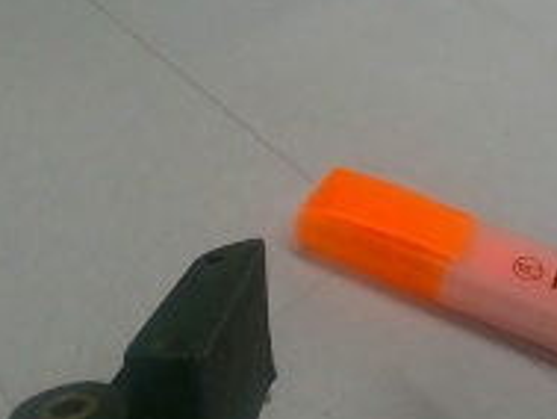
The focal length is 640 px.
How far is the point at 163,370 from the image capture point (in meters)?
0.070

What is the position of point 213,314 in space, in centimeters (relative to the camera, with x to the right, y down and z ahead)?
(-0.7, 1.3, 7.8)

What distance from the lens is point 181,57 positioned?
0.753 feet

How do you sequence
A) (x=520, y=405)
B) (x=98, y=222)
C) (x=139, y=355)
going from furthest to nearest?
(x=98, y=222) → (x=520, y=405) → (x=139, y=355)

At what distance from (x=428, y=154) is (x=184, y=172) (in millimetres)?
72

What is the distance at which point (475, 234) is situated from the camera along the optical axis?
0.149 meters

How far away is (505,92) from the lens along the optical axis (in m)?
0.210

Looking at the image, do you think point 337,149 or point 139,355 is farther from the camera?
point 337,149

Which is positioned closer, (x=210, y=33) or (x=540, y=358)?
(x=540, y=358)

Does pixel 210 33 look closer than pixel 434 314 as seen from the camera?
No

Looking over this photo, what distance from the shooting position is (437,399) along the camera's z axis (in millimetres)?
138

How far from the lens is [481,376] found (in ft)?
0.461

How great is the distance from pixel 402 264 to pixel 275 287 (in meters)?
0.033

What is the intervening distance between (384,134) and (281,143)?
0.032 meters

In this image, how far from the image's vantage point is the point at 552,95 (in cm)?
20.9

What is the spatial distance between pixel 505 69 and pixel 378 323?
11.6cm

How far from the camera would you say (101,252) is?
172mm

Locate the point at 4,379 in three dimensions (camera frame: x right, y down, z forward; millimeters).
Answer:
(-59, 38, 149)

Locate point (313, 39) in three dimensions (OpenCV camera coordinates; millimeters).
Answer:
(14, -61, 235)

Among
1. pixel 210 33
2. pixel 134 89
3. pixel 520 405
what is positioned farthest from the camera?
pixel 210 33

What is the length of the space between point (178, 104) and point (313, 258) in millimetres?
76

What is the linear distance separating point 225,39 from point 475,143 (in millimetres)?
97

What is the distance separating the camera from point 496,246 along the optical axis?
14.7cm
